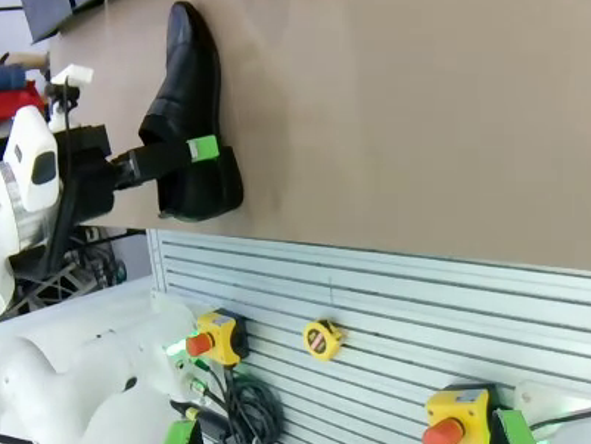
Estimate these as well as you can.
nearer the camera, the spot at pixel 301,15 or the spot at pixel 208,397: The spot at pixel 301,15
spatial distance the spot at pixel 301,15 to the spot at pixel 274,111: 11 cm
the spot at pixel 274,111 compared to the spot at pixel 559,78, nearer: The spot at pixel 559,78
